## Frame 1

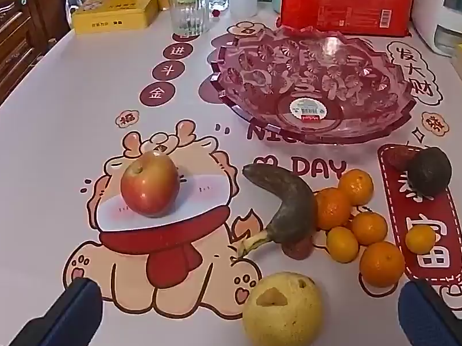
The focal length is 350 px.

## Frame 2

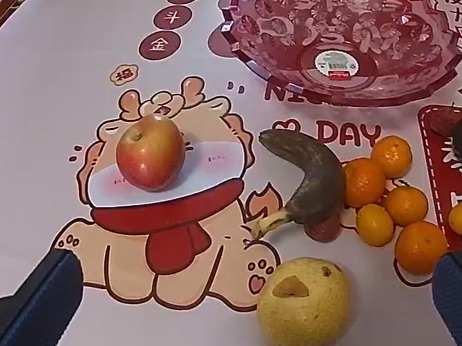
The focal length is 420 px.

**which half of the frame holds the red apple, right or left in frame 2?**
Left

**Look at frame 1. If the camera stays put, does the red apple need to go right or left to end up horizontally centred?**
Right

